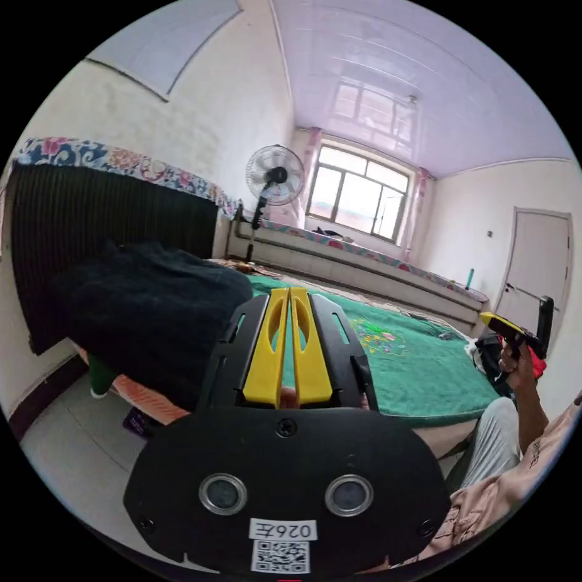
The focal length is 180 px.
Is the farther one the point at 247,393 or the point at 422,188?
the point at 422,188

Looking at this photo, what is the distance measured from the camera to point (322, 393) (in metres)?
0.063

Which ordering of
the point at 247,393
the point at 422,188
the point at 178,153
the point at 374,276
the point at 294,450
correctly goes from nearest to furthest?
1. the point at 294,450
2. the point at 247,393
3. the point at 178,153
4. the point at 374,276
5. the point at 422,188

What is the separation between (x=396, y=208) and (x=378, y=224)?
2.101ft

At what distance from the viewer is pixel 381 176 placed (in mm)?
3242

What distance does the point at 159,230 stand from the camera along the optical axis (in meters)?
0.793

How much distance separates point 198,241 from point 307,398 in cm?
138.4

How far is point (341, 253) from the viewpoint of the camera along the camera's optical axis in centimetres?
169.3

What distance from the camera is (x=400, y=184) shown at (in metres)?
3.236

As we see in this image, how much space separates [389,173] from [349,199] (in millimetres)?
1245

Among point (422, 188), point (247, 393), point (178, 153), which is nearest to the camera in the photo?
point (247, 393)

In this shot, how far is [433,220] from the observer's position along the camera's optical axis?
292.8 cm

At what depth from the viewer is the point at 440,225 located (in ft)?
8.890

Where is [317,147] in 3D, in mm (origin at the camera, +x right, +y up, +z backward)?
(542, 3027, -2997)

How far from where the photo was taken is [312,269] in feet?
5.800

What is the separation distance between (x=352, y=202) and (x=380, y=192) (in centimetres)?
74.5

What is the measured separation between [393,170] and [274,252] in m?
3.766

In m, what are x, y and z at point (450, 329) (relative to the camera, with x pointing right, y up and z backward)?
(1.038, -0.248, -0.857)

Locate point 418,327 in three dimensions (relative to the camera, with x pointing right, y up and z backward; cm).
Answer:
(71.1, -20.2, -82.2)

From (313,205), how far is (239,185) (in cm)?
222.3

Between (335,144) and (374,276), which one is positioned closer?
(374,276)

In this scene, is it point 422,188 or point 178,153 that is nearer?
point 178,153

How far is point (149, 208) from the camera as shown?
67.0 centimetres
